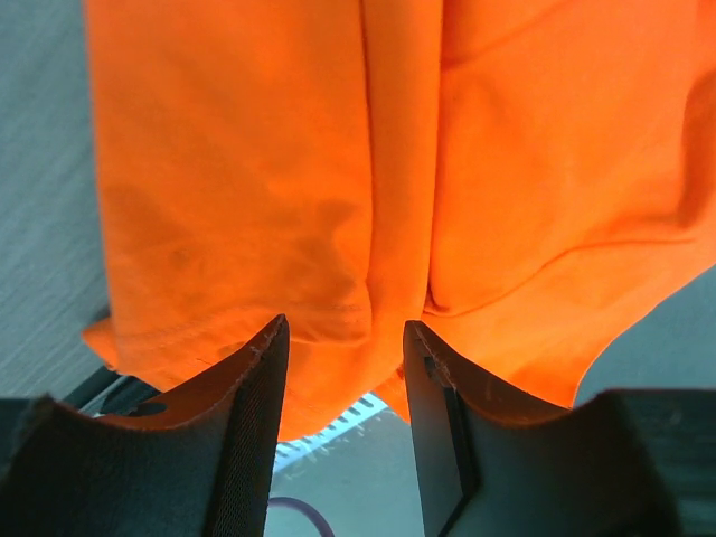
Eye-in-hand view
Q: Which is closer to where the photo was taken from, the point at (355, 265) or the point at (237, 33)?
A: point at (237, 33)
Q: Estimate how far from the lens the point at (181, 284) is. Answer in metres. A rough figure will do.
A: 0.19
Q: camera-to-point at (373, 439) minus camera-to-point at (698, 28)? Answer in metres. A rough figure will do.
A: 0.17
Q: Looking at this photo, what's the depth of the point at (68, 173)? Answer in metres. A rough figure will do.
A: 0.18
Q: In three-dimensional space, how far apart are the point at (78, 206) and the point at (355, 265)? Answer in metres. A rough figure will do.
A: 0.12
